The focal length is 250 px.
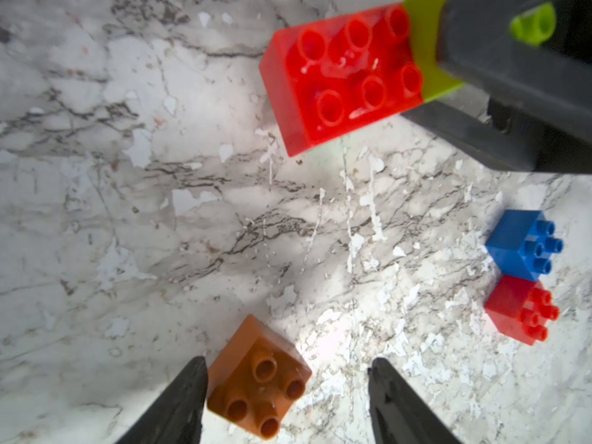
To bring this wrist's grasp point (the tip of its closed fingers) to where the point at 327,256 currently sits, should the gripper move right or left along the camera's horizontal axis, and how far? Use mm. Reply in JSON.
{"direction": "right", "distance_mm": 20}

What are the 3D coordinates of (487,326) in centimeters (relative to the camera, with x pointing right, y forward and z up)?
(14.1, 18.9, -7.3)

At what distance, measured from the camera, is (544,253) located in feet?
0.557

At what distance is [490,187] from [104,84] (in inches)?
8.76

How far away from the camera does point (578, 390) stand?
26.0 cm

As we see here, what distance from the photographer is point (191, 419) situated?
79 mm

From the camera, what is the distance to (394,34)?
83 millimetres

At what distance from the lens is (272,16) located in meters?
0.110

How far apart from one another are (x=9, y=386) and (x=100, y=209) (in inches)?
2.61

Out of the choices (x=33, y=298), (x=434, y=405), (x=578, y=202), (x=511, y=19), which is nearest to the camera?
(x=511, y=19)

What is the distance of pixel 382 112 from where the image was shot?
0.085 metres

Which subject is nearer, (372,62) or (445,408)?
(372,62)

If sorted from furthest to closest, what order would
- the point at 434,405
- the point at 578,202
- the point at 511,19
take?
the point at 578,202
the point at 434,405
the point at 511,19

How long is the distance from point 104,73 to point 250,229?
7.7 cm

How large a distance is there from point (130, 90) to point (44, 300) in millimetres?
79

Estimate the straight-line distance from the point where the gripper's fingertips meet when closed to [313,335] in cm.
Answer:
3.9

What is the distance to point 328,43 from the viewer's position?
0.250 feet

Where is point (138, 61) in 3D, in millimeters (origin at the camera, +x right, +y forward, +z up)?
(-60, 93, 57)

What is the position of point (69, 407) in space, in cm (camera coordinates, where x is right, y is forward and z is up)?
(-8.8, 9.1, -6.7)

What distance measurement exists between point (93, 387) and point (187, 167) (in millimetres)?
90

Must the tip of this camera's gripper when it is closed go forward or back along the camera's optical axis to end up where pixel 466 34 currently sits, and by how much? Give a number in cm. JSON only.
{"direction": "back", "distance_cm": 3.0}

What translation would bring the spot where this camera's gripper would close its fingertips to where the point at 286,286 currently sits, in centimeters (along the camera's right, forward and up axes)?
(-0.1, 2.8, 2.2)

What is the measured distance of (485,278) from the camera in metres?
0.182

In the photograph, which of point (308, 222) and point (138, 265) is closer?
point (138, 265)

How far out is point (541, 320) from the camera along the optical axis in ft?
0.579

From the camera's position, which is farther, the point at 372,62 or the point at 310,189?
the point at 310,189

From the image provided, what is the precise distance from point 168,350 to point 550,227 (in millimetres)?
231
